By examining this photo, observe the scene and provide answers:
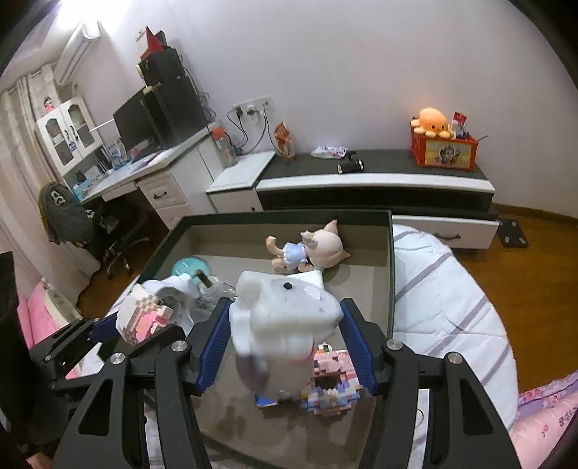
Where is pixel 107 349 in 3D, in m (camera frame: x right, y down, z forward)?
(-0.207, 0.120, 0.178)

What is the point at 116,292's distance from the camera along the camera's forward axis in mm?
1441

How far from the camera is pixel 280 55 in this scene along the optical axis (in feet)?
2.697

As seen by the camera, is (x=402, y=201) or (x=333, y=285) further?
(x=402, y=201)

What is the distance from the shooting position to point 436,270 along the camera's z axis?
195 millimetres

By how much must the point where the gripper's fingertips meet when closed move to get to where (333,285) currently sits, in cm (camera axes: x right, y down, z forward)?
(4.9, 0.3, 9.5)

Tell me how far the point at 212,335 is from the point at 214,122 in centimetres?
139.4

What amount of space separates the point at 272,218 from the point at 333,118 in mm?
1054

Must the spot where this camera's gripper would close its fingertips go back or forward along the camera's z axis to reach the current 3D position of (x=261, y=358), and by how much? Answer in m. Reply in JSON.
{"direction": "back", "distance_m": 0.039}

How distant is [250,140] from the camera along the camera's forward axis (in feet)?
4.108

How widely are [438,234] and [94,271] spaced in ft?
9.602

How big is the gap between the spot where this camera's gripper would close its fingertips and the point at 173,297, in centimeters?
10.9

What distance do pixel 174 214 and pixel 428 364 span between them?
4.210 feet

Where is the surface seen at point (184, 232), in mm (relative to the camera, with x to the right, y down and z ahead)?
(-148, -22, 306)

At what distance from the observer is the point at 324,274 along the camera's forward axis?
23.7cm

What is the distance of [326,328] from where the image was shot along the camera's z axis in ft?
0.315

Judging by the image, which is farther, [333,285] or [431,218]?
[431,218]

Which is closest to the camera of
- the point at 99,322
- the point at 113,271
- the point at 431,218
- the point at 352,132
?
the point at 99,322

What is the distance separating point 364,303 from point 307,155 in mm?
1141

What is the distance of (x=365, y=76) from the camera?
80.3cm

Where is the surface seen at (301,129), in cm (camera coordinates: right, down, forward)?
(9.5, -66.3, 112.6)

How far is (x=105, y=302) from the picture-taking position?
4.543ft

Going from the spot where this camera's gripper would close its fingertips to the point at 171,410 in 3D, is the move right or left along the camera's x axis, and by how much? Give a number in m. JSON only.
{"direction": "left", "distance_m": 0.034}

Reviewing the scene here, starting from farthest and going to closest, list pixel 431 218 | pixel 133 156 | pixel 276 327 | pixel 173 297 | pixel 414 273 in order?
1. pixel 133 156
2. pixel 431 218
3. pixel 414 273
4. pixel 173 297
5. pixel 276 327

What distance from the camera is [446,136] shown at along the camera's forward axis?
69.9 cm

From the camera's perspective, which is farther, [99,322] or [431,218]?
[431,218]

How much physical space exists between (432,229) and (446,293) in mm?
878
